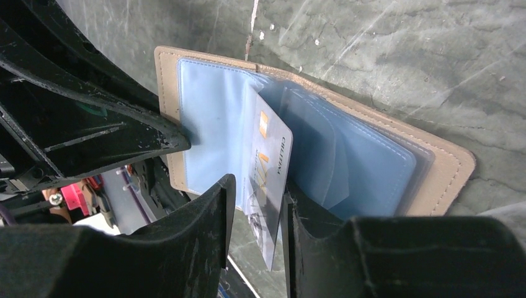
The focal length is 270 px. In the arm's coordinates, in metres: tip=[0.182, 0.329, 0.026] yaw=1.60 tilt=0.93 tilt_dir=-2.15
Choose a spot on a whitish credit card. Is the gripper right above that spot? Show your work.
Whitish credit card: pixel (271, 155)
Going straight down, the gripper lands at: (257, 181)
Error right in the picture ≈ 0.015 m
Error up in the picture ≈ 0.022 m
Picture right, in the arm's axes = (cos(yaw), sin(yaw)) = (cos(1.60), sin(1.60)) = (-0.029, 1.000)
Picture up, in the arm's axes = (-sin(yaw), cos(yaw)) = (-1.000, -0.029)
Move = error right * picture right + error up * picture up = 0.015 * (-0.029, 1.000) + 0.022 * (-1.000, -0.029) = (-0.022, 0.014) m
Goal = tip + move = (0.182, 0.329) + (-0.022, 0.014) = (0.160, 0.343) m
Distance to move = sqrt((-0.022)^2 + 0.014^2) = 0.026 m
Lined up (within 0.02 m)? 0.026 >= 0.02, so no
